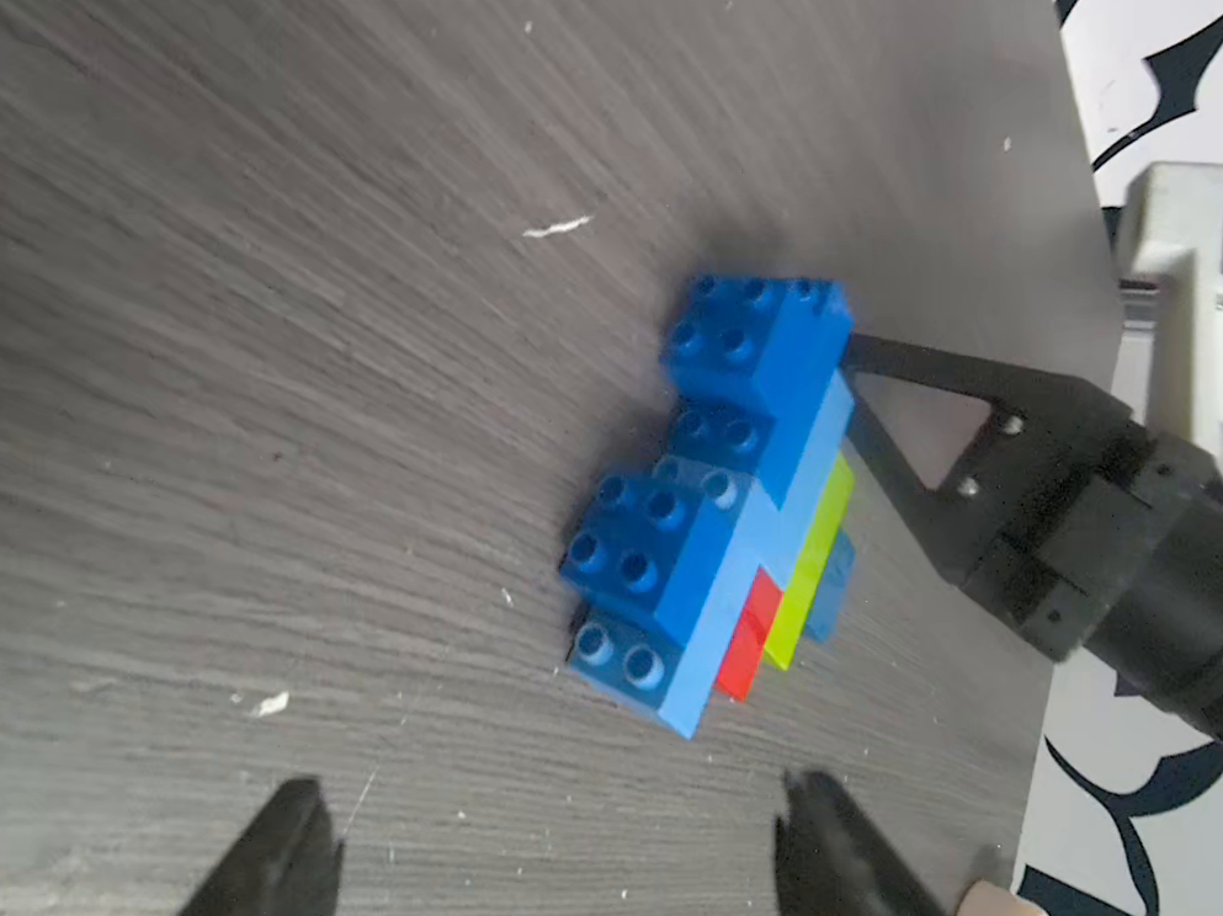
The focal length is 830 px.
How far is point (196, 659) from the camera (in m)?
0.147
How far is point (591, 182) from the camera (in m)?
0.212
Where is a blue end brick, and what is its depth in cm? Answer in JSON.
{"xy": [761, 331], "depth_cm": 22.7}
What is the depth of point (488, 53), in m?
0.184
